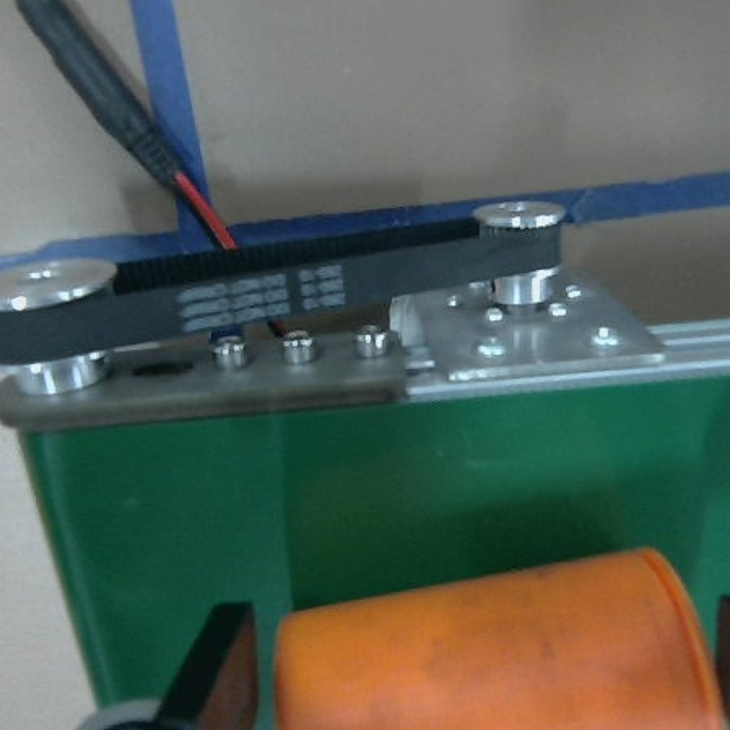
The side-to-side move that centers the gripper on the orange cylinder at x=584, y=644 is 1.9cm to the right.
